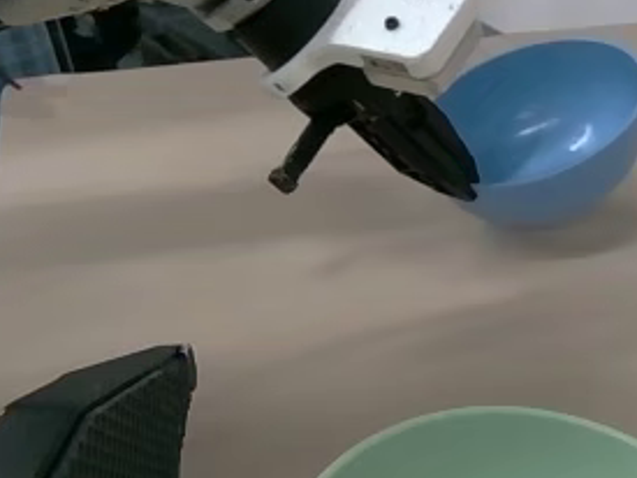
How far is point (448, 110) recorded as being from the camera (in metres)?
0.514

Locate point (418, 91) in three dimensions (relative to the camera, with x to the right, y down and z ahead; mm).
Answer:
(41, -60, 373)

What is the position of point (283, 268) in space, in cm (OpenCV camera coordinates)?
(-1.7, 1.6, 48.4)

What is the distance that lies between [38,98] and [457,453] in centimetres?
55.7

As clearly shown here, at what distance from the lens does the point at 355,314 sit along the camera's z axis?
1.459ft

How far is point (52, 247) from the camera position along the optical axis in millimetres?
523

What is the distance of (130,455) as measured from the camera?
0.085 metres

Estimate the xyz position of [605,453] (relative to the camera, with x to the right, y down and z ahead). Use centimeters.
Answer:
(8.9, 6.7, 27.5)

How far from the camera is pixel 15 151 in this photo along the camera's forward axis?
643 mm

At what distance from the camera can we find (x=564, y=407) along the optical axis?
1.241ft

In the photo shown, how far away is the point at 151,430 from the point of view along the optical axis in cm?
9.0

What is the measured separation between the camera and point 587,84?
0.509m

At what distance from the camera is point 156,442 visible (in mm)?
92

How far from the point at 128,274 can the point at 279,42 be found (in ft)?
0.551
